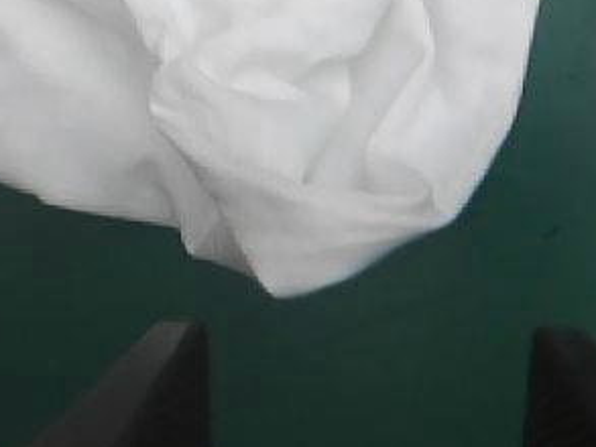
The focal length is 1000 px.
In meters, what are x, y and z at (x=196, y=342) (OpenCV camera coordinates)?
(-0.011, 0.013, 0.115)

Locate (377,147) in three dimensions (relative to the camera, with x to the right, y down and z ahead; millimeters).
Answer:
(20, -19, 250)

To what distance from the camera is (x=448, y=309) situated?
260 millimetres

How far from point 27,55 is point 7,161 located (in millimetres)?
28

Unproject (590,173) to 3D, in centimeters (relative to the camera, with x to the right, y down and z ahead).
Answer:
(7.3, -1.2, 24.7)

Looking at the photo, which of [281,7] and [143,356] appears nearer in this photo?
[143,356]

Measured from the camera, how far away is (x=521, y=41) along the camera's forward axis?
24.1 centimetres

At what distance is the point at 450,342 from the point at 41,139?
0.389 ft

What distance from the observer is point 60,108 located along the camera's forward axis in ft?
0.863

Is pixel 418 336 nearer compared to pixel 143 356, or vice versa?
pixel 143 356

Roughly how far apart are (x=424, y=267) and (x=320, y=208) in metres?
0.034

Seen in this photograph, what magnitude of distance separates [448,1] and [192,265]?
9.7 centimetres

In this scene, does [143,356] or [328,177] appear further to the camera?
[328,177]

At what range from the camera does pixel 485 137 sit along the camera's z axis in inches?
9.72

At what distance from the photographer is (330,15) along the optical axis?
246mm

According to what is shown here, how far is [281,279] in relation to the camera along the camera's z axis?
0.822 feet

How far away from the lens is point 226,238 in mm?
263

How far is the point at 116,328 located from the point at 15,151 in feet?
0.179

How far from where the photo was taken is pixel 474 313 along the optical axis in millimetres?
259

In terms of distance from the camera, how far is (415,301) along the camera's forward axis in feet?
0.858

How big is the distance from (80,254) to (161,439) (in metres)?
0.182
